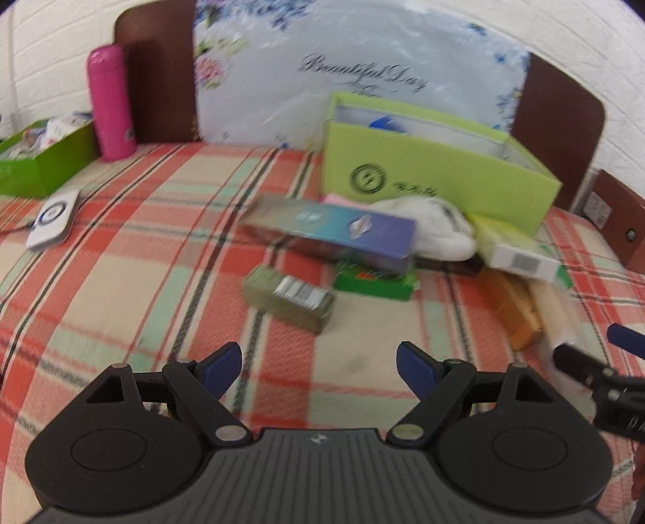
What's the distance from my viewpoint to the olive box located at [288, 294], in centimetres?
Approx. 19.6 centimetres.

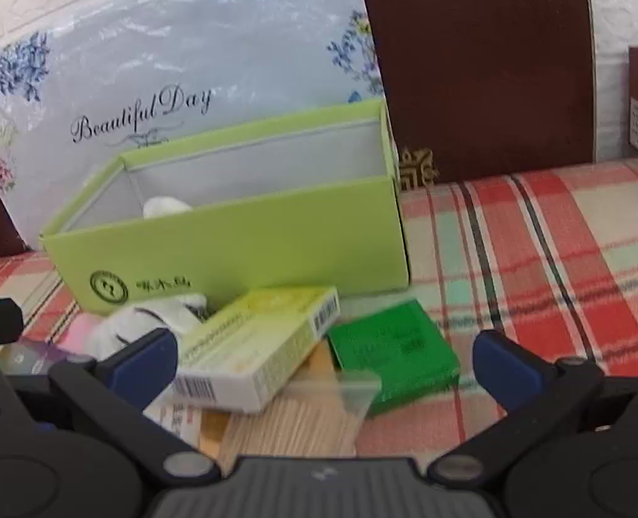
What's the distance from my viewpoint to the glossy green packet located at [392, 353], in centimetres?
Approx. 25.6 centimetres.

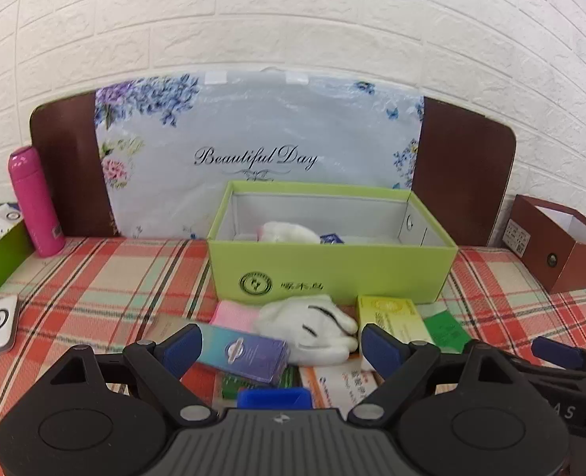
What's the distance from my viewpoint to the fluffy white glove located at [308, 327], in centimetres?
Approx. 25.6 centimetres.

